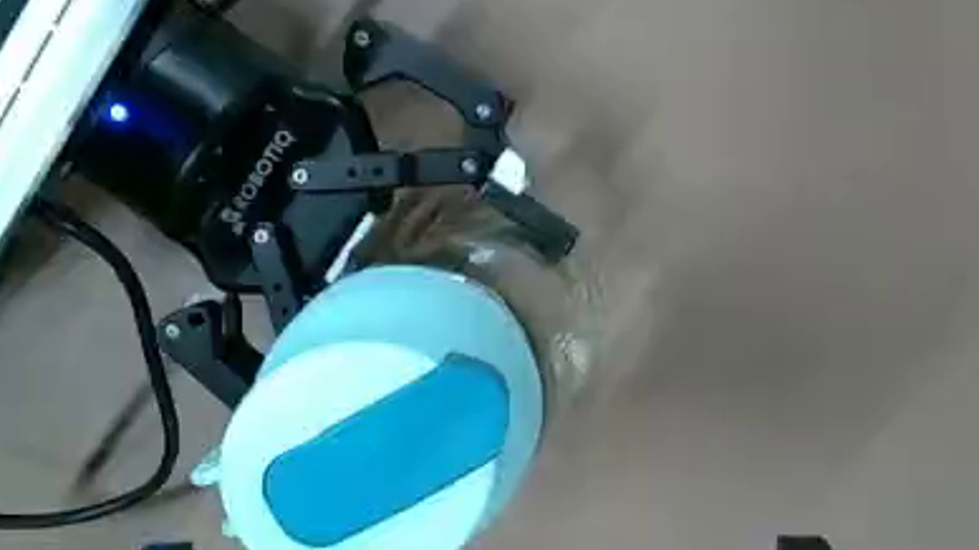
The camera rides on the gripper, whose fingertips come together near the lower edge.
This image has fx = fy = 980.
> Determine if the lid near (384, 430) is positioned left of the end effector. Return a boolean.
true
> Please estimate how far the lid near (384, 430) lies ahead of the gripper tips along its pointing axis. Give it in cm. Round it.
4 cm
